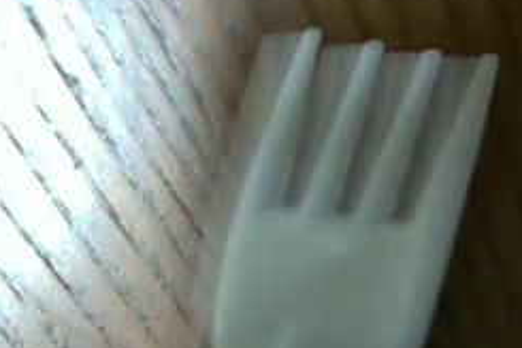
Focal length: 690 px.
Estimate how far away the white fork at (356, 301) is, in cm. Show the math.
Actual span: about 2.5 cm
Edges: (217, 279), (432, 313)
Span in pixels = sqrt((432 - 217)^2 + (313 - 279)^2) = 218 px
Distance from the camera = focal length * actual span / span in pixels = 690 * 2.5 / 218 = 7.9 cm
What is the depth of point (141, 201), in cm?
8.1
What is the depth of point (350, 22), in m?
0.073
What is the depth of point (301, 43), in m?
0.073
